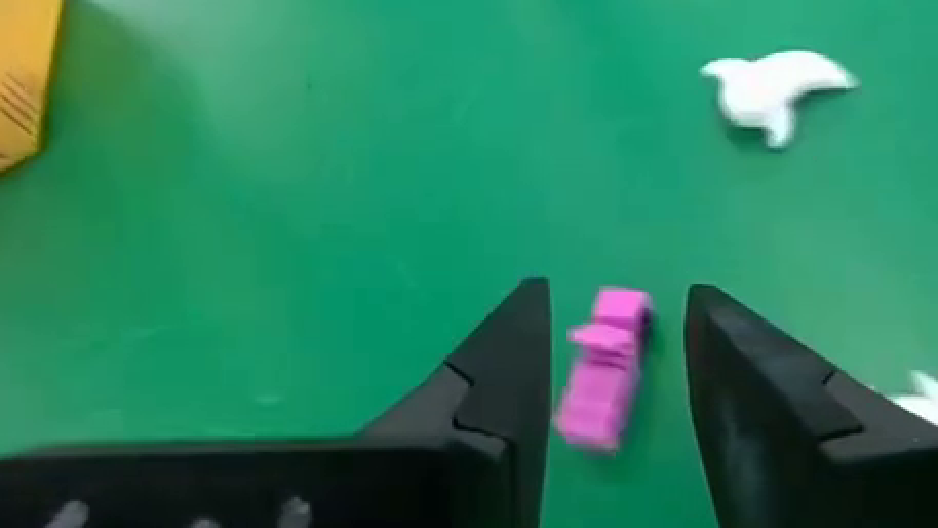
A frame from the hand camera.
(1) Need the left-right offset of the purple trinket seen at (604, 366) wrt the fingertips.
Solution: 0.001 m left
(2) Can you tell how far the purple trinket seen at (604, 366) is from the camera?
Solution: 0.138 m
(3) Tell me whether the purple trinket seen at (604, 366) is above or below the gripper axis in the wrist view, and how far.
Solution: 0.025 m down
